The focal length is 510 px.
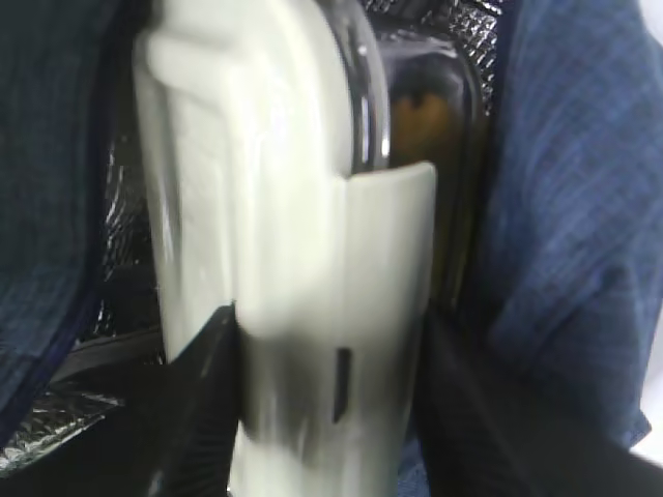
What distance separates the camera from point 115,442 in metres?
0.07

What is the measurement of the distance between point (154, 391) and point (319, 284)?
3.3 centimetres

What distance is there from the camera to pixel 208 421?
7.9 cm

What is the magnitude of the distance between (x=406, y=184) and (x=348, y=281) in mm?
21

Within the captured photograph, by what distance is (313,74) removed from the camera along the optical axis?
89mm

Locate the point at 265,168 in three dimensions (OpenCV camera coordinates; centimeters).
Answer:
(-1.3, -1.2, 9.7)

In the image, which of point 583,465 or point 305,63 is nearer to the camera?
point 583,465

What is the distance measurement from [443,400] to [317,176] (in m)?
0.04

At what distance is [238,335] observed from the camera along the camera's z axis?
10.3cm

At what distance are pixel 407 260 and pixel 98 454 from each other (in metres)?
0.06

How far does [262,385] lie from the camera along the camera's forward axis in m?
0.10

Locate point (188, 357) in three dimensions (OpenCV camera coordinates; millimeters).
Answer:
(-26, 23, 91)

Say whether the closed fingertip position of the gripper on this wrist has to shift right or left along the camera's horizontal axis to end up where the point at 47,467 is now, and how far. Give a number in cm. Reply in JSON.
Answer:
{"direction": "left", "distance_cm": 3.4}

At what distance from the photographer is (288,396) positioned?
0.10m

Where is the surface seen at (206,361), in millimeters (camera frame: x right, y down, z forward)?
(-22, 23, 89)

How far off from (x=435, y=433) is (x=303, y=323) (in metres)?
0.03

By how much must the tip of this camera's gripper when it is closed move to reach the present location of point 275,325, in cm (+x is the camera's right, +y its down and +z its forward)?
(-1.0, -0.7, -2.2)

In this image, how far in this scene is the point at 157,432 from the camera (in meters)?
0.07

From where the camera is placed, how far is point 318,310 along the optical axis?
0.10 metres

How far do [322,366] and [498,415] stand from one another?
37 millimetres

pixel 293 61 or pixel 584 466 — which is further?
pixel 293 61

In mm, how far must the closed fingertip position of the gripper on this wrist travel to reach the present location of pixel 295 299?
27

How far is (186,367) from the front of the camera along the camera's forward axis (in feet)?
0.29
